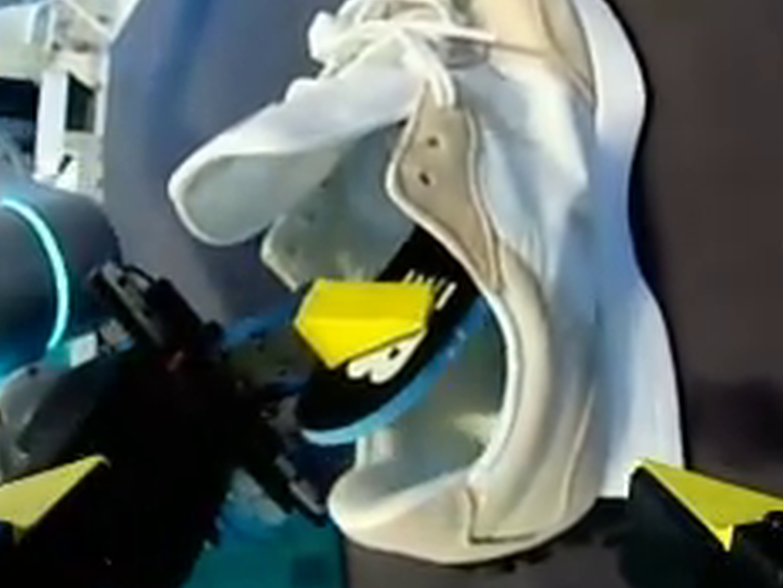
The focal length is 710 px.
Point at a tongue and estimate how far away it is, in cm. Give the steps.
Pixel: (240, 179)
Edges: (185, 225), (391, 64)
Apparent size = sqrt((391 - 185)**2 + (225 - 64)**2) = 261 px
True size ~ 8.7 cm
Depth = focal length * true size / apparent size = 710 * 8.7 / 261 = 23.7 cm
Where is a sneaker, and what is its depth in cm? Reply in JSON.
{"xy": [472, 105], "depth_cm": 23.4}
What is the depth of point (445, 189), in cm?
21.8
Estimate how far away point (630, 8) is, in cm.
27.2
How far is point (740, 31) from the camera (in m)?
0.229
